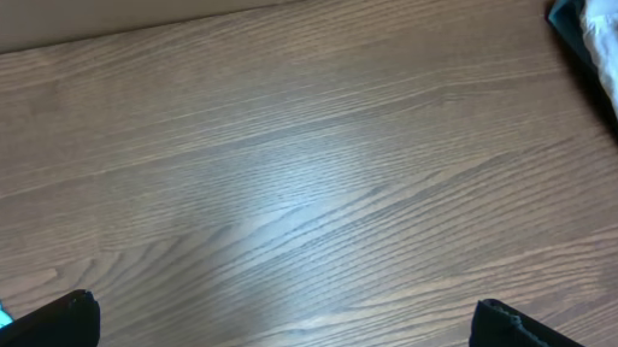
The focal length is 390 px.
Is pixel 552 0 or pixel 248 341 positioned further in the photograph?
pixel 552 0

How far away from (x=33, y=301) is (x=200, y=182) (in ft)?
0.684

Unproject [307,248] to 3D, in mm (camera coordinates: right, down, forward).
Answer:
(-2, 84, 438)

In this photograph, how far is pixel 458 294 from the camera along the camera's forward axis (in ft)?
1.491

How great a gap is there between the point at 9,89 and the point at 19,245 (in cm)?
17.8

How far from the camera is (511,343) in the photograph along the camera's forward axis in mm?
81

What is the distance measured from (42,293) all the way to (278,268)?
9.70 inches

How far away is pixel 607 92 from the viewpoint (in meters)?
0.494

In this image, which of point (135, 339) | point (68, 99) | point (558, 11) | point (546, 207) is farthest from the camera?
point (558, 11)

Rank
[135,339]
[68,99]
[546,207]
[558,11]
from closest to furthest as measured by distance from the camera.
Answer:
[135,339] → [68,99] → [546,207] → [558,11]

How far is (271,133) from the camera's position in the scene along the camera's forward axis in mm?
460

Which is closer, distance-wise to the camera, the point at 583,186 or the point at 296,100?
the point at 296,100

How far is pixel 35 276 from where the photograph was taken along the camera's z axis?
0.389 meters

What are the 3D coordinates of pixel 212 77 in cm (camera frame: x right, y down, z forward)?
(-11.6, -11.5, 46.4)

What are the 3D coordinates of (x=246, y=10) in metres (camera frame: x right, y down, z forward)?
(-0.079, -0.205, 0.489)

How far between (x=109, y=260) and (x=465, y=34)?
0.519m

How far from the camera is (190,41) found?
0.469 m

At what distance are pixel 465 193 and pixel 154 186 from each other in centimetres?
36.4

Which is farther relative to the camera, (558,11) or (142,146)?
(558,11)

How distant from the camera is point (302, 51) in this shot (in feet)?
1.604

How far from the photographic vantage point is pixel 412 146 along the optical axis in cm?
48.4

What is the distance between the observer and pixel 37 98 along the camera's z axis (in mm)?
427

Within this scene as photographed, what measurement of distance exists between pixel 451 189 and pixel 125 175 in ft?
1.243
